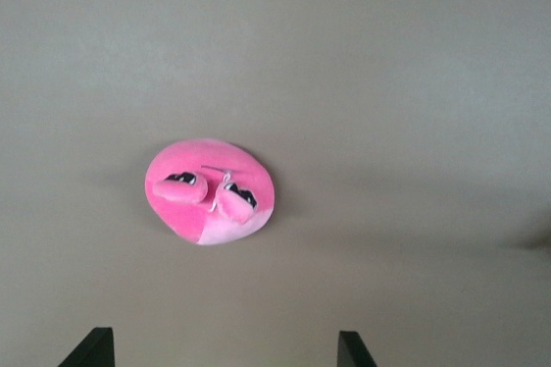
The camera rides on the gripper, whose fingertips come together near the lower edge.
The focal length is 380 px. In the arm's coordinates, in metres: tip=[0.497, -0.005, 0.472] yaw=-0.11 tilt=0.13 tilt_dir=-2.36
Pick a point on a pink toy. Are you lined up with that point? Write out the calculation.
Pink toy: pixel (209, 189)
Going straight down, the gripper lands at: (264, 205)
Offset right in the picture ≈ -0.066 m
Offset up in the picture ≈ 0.031 m
Picture right, in the arm's axes = (cos(yaw), sin(yaw)) = (cos(-0.11), sin(-0.11)) = (0.994, -0.110)
Picture up, in the arm's axes = (-sin(yaw), cos(yaw)) = (0.110, 0.994)
Move = offset right × picture right + offset up × picture up = -0.066 × (0.994, -0.110) + 0.031 × (0.110, 0.994) = (-0.062, 0.038) m
Target = tip + move = (0.497, -0.005) + (-0.062, 0.038) = (0.435, 0.033) m
Distance to move = √((-0.062)² + 0.038²) = 0.073 m
Lined up (within 0.02 m)? 0.073 ≥ 0.02, so no
